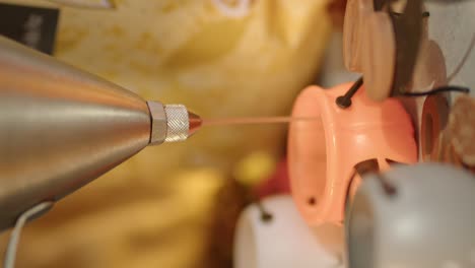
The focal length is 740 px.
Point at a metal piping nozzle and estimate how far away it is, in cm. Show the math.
Pixel: (172, 123)
Opposite edges: (151, 120), (200, 125)
Size in the image = sqrt((200 - 151)^2 + (125 - 120)^2) = 49 px
Real size: about 1.8 cm
Depth = focal length * real size / size in the image = 740 * 1.8 / 49 = 27.2 cm
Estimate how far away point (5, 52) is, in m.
0.239
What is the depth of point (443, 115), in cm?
25.9
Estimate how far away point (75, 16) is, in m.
0.314
